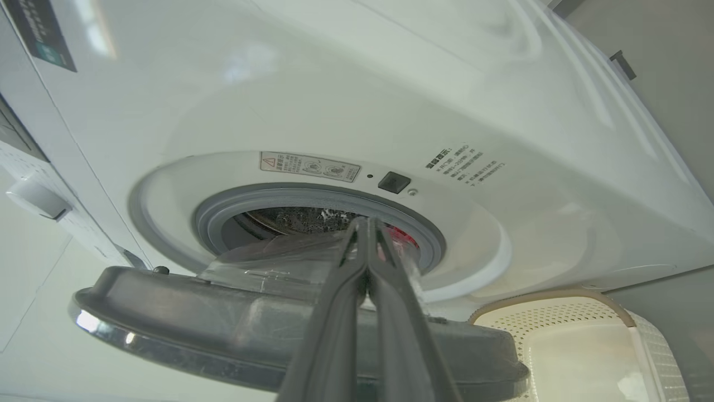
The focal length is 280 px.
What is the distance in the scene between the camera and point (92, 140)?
8.23 inches

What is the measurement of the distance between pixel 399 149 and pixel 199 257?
1.165 ft

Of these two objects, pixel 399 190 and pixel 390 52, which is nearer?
pixel 390 52

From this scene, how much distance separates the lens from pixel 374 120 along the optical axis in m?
0.173

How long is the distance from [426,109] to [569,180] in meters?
0.116

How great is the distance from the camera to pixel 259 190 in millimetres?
268

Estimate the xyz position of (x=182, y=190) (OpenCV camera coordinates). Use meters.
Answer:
(-0.177, -0.032, 0.280)

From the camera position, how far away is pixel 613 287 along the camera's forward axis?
1.086 feet

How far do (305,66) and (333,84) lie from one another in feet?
0.057

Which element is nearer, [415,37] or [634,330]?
[415,37]

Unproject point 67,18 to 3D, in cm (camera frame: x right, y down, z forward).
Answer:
(-15.1, -10.7, 13.3)

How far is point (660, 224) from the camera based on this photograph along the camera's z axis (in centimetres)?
21.0

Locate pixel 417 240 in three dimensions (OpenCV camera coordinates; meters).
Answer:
(0.071, 0.022, 0.312)

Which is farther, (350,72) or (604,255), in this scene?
(604,255)

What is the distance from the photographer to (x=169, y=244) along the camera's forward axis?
1.258ft

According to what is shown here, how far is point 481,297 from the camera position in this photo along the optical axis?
1.329ft

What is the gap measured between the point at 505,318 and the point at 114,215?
0.548 m

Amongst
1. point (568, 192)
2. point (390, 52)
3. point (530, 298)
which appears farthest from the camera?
point (530, 298)

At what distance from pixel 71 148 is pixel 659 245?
0.521 meters

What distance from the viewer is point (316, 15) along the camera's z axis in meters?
0.135

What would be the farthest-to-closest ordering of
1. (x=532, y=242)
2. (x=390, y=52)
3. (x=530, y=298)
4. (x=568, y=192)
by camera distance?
1. (x=530, y=298)
2. (x=532, y=242)
3. (x=568, y=192)
4. (x=390, y=52)

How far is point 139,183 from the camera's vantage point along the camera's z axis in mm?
253

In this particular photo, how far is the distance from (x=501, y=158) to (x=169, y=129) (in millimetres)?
231
